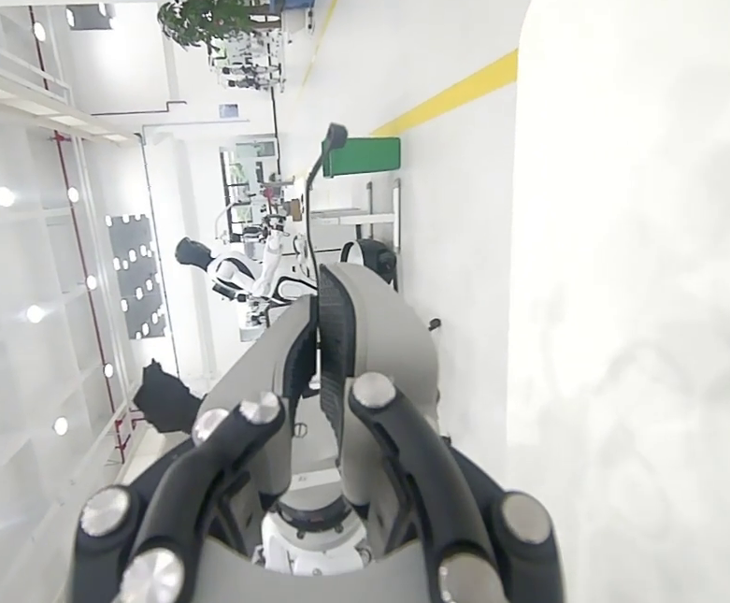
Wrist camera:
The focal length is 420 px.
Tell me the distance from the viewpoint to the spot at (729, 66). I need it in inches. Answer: 8.9 in
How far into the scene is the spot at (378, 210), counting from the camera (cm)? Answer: 304.3 cm
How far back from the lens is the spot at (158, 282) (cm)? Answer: 696.4 cm
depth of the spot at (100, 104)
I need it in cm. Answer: 626.1 cm
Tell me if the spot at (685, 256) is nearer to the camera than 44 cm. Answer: Yes
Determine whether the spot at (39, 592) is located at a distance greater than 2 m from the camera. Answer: Yes
